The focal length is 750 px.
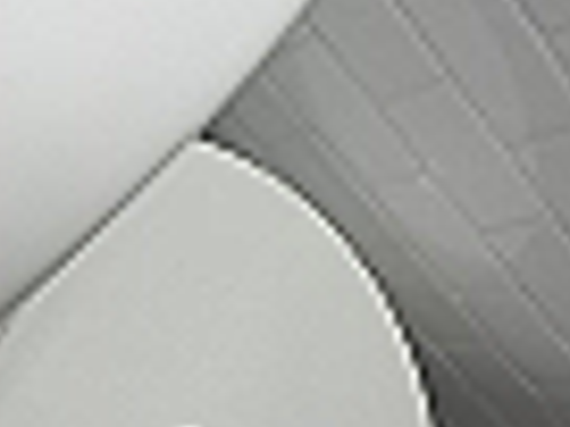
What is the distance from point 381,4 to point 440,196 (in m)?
0.197

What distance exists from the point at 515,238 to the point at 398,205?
110 mm

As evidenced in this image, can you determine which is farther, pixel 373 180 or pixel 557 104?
pixel 373 180

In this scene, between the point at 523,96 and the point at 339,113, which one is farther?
the point at 339,113

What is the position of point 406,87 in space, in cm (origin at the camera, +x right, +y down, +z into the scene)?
(9.7, -10.1, 59.5)

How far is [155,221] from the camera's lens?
22.85 inches

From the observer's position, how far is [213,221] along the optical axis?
61.4cm

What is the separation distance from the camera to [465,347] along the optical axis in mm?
828

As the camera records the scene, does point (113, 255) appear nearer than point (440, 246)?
Yes

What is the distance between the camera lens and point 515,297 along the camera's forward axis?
2.369ft

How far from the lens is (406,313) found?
2.726 ft

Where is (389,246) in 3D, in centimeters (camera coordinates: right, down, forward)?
(10.6, 3.3, 76.0)

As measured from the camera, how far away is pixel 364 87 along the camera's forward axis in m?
0.617

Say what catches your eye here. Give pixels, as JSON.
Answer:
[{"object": "closed lid", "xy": [205, 330]}]

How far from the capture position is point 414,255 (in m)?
0.749

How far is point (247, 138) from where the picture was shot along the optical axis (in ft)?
2.425

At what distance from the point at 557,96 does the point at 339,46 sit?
17.2 centimetres

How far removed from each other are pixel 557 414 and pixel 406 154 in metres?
0.385
